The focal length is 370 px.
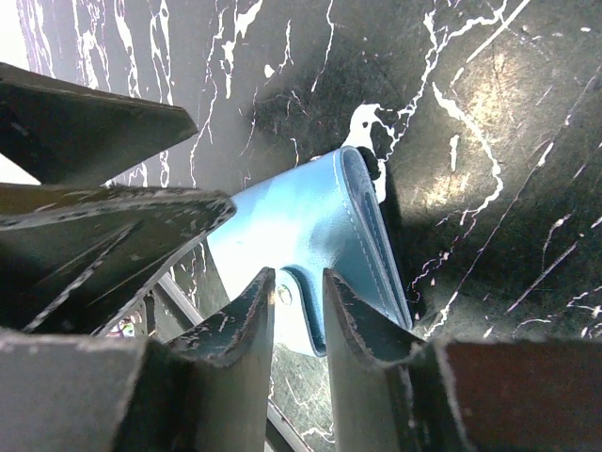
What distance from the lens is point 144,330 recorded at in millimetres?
384

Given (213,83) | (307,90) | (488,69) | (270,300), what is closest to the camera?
(488,69)

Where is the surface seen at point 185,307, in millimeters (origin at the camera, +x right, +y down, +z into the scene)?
(-100, 65, 310)

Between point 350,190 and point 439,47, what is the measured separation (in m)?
0.051

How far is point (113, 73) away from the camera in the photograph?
28.6 centimetres

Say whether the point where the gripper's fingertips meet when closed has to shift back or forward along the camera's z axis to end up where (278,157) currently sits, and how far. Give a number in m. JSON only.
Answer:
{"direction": "forward", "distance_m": 0.023}

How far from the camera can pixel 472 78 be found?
0.339 ft

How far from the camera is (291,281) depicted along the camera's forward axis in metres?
0.160

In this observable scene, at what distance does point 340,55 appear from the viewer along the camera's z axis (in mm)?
133

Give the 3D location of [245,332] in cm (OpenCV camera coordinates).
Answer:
(-1.3, 2.3, 8.3)

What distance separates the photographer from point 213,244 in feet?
0.643

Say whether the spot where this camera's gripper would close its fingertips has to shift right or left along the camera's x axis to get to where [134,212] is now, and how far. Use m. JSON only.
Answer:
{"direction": "left", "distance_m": 0.054}

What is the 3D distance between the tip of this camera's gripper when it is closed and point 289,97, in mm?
76

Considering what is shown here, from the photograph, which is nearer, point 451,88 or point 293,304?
point 451,88

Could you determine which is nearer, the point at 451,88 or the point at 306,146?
the point at 451,88

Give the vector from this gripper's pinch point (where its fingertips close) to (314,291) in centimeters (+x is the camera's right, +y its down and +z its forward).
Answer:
(0.6, 0.6, 0.7)

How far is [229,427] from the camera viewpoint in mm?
65

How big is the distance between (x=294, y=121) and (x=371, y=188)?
0.048m

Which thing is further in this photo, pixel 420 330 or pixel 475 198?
pixel 420 330

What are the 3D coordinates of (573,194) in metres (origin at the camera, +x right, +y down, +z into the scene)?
(0.069, -0.009, 0.094)

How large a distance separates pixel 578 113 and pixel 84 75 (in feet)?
1.263

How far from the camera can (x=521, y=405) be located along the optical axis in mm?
31

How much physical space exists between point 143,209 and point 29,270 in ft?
0.130

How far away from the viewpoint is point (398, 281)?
13.8 cm

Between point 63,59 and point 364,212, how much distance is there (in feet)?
1.287

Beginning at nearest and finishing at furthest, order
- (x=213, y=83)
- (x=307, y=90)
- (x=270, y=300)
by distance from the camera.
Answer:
(x=270, y=300) < (x=307, y=90) < (x=213, y=83)

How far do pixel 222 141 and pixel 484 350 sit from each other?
18.9 centimetres
